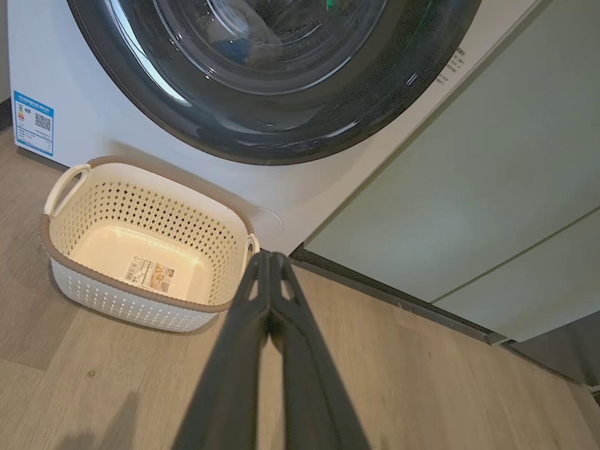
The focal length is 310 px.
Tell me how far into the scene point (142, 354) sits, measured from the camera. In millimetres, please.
459
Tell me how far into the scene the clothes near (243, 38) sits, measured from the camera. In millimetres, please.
404
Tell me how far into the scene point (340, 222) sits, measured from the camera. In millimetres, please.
638
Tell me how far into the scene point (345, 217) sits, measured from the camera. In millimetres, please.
624
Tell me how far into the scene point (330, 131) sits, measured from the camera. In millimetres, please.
447
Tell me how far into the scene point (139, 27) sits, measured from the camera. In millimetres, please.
367
